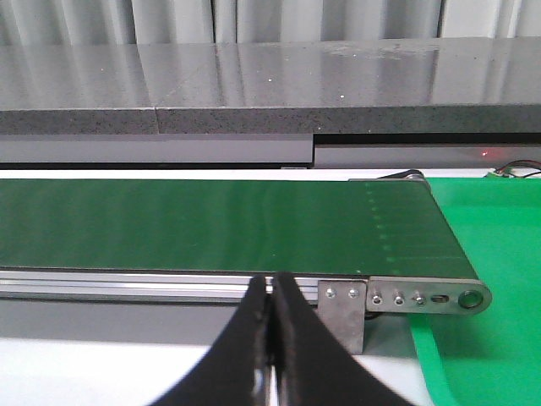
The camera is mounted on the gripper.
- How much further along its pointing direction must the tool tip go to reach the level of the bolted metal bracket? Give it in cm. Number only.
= 15.0
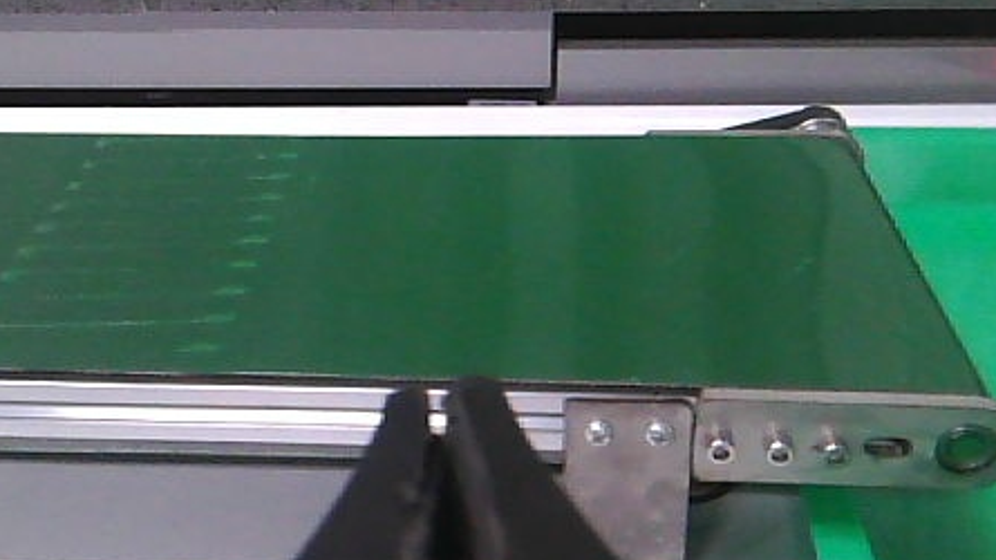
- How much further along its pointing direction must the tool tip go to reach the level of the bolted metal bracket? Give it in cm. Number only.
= 15.1
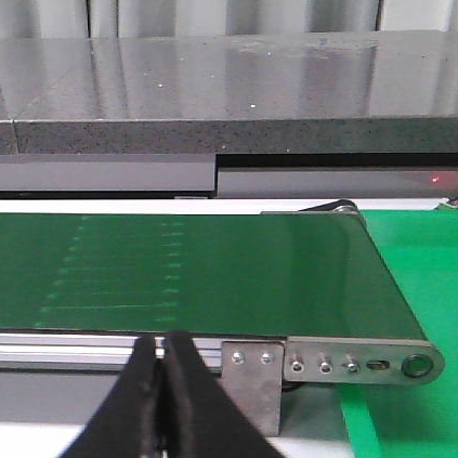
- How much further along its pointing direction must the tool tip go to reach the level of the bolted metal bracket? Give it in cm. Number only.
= 15.0
